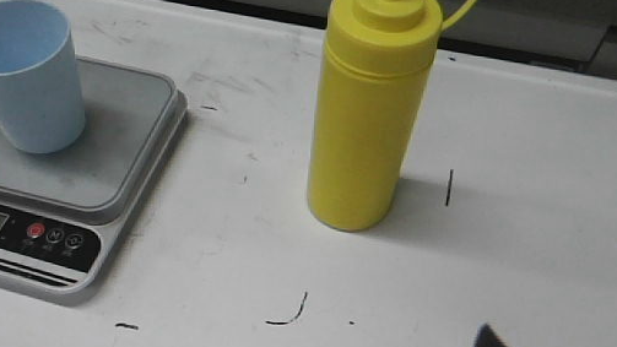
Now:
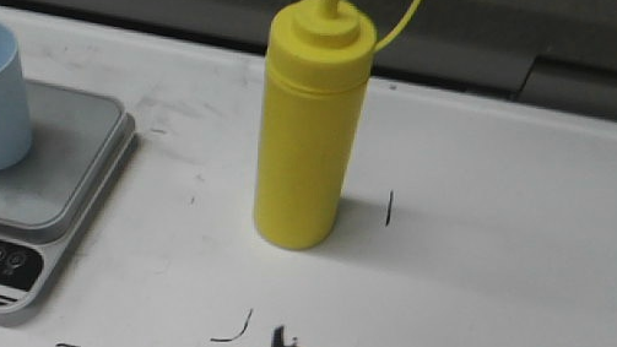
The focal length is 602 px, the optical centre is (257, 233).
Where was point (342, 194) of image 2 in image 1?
[401, 174]
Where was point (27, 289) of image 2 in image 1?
[86, 271]
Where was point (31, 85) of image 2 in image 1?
[82, 63]
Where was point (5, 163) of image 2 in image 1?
[61, 144]
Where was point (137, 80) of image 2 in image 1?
[187, 54]
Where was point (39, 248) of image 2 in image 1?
[96, 229]
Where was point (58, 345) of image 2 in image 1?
[117, 325]
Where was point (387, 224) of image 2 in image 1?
[446, 205]
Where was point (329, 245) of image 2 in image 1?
[386, 226]
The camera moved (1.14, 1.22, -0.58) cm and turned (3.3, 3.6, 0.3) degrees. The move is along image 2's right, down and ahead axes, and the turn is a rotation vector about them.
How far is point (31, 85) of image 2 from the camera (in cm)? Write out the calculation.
In image 1: (82, 63)
Lens distortion: small
Without the rotation = (82, 63) rotated by (-3.3, -3.6, -0.3) degrees = (42, 98)
Parallax in y = 98 − 85 = 13 px
Pixels from centre = 98 − 233 = -135 px
Depth = (focal length × move down − pixels from centre × move ahead) / parallax = (602 × 1.22 − (-135) × (-0.58)) / 13 = (734.44 − 78.3) / 13 = 656.14 / 13 = 50.5 cm
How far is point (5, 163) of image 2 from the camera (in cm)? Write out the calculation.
In image 1: (61, 144)
Lens distortion: small
Without the rotation = (61, 144) rotated by (-3.3, -3.6, -0.3) degrees = (19, 179)
Parallax in y = 179 − 163 = 16 px
Pixels from centre = 179 − 233 = -54 px
Depth = (focal length × move down − pixels from centre × move ahead) / parallax = (602 × 1.22 − (-54) × (-0.58)) / 16 = (734.44 − 31.32) / 16 = 703.12 / 16 = 43.9 cm
